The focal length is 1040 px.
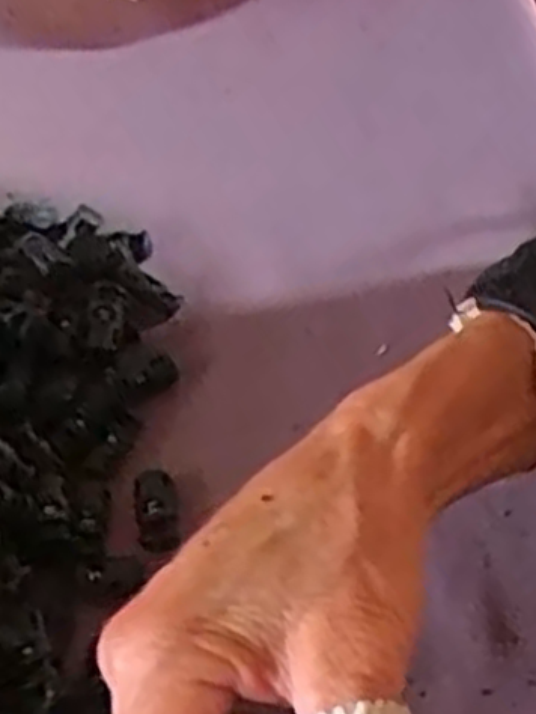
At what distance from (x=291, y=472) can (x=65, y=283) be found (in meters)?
0.192

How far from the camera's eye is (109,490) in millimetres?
375

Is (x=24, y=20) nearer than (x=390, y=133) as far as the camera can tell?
No

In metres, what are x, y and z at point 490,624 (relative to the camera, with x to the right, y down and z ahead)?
(0.074, 0.089, 0.335)

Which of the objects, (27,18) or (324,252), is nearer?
(324,252)

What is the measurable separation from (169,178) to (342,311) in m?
0.104

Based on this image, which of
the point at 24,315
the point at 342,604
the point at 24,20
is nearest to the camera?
the point at 342,604

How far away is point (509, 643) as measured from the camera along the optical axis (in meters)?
0.331

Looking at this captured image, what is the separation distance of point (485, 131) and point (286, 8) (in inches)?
5.34

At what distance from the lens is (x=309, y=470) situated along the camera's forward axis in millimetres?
242

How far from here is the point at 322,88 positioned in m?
0.505

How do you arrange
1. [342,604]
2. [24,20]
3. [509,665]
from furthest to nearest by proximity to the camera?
[24,20] → [509,665] → [342,604]

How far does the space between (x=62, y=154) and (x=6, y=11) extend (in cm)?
11.8

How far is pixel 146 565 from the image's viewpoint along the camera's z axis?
361mm

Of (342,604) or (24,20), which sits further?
(24,20)

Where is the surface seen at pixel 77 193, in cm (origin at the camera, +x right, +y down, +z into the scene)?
(-7.9, -6.8, 45.6)

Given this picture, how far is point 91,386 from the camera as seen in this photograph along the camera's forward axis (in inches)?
15.38

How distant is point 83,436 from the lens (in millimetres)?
382

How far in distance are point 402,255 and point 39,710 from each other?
0.228m

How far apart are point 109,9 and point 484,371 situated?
350 millimetres

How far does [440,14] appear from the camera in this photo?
20.39 inches

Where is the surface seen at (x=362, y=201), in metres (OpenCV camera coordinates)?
(0.042, -0.068, 0.462)

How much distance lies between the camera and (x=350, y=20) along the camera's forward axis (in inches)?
20.86
